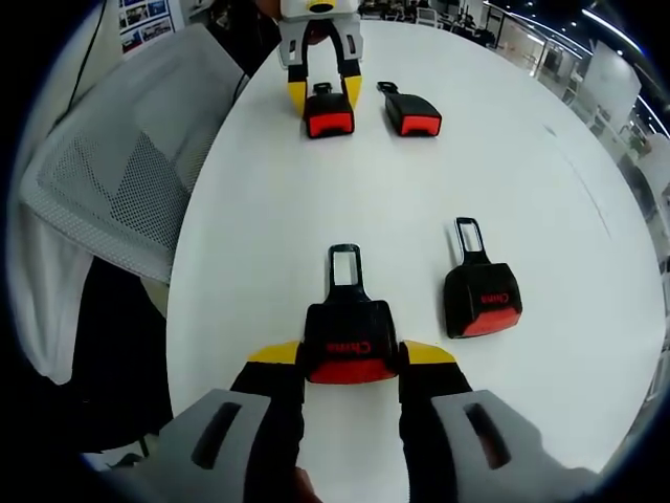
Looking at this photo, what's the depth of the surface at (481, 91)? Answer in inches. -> approx. 12.5 in
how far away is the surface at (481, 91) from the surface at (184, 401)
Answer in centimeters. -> approx. 66.1 cm
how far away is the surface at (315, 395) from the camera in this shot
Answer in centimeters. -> approx. 11.9 cm
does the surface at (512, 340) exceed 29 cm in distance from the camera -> no
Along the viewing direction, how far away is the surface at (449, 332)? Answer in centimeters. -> approx. 12.8 cm
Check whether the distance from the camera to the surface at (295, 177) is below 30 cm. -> yes
